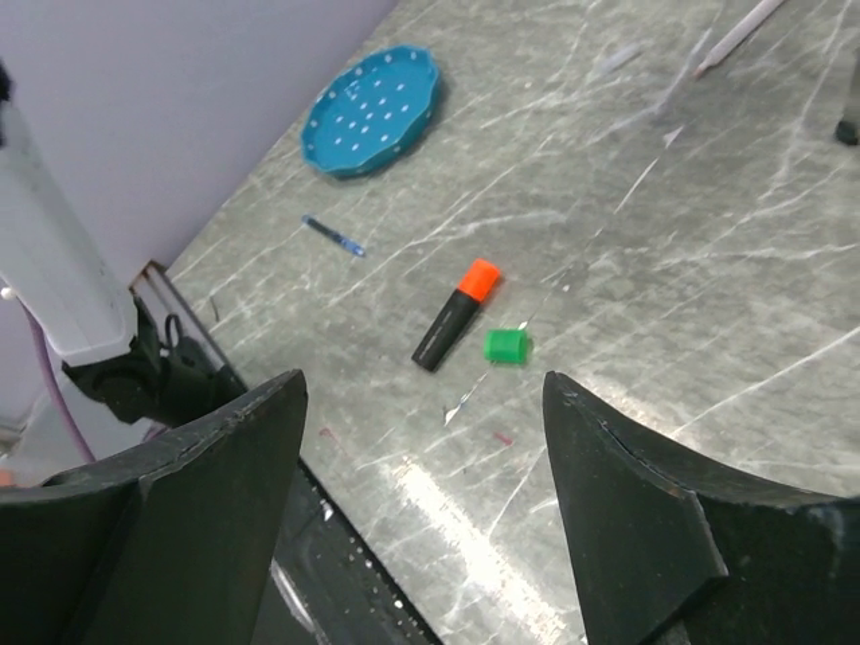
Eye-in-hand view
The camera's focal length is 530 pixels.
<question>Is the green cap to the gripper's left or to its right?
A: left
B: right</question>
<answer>B: right</answer>
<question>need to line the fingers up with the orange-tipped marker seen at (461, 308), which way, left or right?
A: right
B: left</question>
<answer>A: right</answer>
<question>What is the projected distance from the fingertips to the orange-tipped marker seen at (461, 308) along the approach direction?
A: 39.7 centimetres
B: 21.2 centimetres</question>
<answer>B: 21.2 centimetres</answer>
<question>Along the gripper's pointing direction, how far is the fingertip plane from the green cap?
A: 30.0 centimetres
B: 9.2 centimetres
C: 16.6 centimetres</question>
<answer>C: 16.6 centimetres</answer>
